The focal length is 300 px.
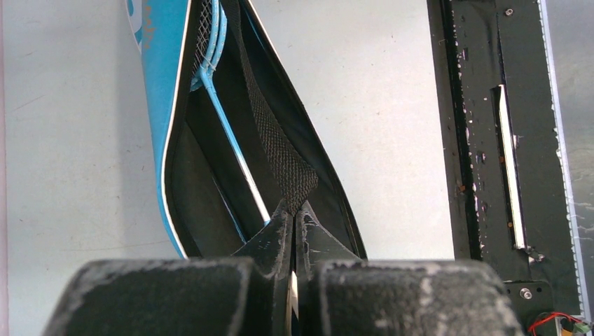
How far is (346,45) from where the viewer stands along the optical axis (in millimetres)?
456

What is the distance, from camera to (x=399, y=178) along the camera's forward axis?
439 mm

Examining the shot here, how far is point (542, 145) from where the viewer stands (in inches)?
16.44

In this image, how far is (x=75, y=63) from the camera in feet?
1.63

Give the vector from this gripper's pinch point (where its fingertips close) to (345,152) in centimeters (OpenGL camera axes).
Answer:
(7.2, 4.2, -29.9)

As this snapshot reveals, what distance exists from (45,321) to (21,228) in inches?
6.16

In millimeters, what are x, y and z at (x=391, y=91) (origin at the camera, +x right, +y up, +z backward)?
(138, 116, -446)

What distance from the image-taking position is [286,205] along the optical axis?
13.2cm

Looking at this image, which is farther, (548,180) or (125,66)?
(125,66)

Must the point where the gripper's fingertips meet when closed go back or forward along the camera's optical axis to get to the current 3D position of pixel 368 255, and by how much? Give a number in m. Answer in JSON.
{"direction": "forward", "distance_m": 0.288}

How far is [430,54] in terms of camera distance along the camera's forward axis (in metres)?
0.44

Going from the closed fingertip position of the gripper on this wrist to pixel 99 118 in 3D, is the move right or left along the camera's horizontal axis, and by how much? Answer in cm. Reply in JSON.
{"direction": "left", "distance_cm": 32.4}

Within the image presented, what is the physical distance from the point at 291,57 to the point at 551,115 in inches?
15.05

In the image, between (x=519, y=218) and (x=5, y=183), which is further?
(x=5, y=183)

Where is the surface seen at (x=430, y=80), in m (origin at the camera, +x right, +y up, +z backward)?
(0.195, 0.131, -0.442)

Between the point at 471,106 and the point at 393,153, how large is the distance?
0.432ft

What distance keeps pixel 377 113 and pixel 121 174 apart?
41.3 cm

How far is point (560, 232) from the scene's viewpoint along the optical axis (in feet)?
1.34

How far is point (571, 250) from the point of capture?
40.7 cm

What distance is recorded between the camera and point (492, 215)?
423mm

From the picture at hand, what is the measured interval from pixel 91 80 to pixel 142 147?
0.15m

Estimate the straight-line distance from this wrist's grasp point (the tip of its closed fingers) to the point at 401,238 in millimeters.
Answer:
332

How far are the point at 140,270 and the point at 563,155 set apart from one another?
0.54m

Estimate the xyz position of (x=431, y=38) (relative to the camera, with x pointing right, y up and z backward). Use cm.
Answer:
(19.8, 19.6, -44.6)

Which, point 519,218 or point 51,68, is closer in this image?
point 519,218
